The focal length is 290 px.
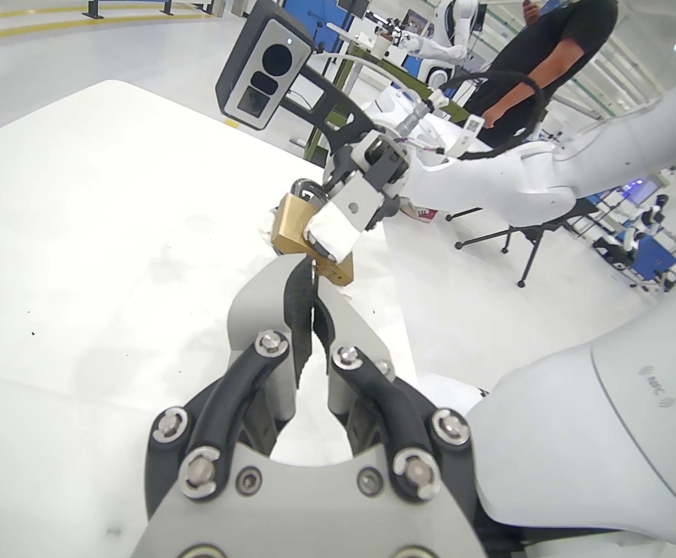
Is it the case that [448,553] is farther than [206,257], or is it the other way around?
[206,257]

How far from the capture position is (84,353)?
8.16 inches

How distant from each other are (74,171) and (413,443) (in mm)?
452

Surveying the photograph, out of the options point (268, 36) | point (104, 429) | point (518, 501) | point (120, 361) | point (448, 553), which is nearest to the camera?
point (448, 553)

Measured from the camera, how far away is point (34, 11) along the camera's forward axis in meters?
1.65

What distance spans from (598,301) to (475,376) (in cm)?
292.1

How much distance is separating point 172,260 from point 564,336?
2854 millimetres

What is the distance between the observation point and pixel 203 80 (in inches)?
91.45

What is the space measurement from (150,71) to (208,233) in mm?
2575

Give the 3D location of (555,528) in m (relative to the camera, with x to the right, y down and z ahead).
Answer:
(0.243, 0.276, 0.304)

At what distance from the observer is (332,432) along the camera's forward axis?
0.27 m

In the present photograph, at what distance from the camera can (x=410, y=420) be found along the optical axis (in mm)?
71

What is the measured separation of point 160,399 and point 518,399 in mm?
389

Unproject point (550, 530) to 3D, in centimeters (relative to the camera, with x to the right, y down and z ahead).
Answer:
(24.5, 28.7, 31.4)

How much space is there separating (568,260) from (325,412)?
4718mm

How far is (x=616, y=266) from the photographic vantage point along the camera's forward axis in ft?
14.20

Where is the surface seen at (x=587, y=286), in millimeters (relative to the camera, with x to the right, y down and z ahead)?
(2967, 85, 3466)

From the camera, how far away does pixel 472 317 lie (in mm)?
1832

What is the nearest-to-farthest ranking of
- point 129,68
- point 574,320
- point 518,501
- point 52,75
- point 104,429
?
point 104,429
point 518,501
point 52,75
point 129,68
point 574,320

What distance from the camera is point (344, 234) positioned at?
130 mm

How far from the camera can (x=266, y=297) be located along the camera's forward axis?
9.9 centimetres

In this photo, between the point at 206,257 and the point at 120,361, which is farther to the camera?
the point at 206,257

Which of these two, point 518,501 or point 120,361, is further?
point 518,501
